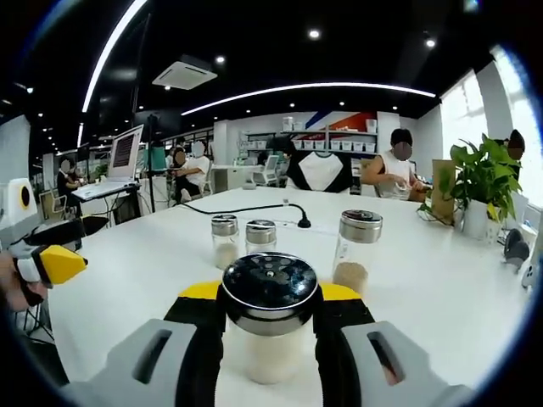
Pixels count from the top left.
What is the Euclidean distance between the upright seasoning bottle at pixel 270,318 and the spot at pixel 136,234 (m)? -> 0.490 metres
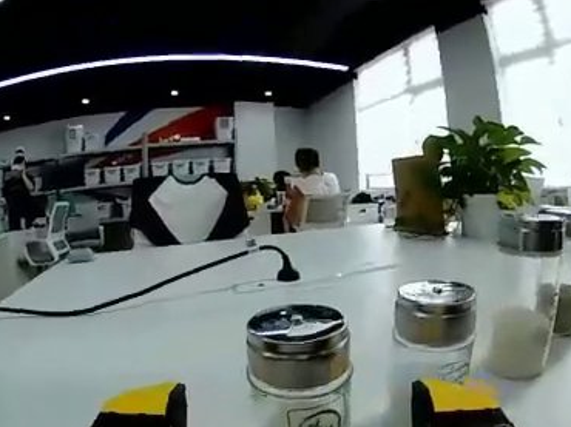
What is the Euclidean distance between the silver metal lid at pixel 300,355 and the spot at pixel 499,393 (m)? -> 0.168 metres
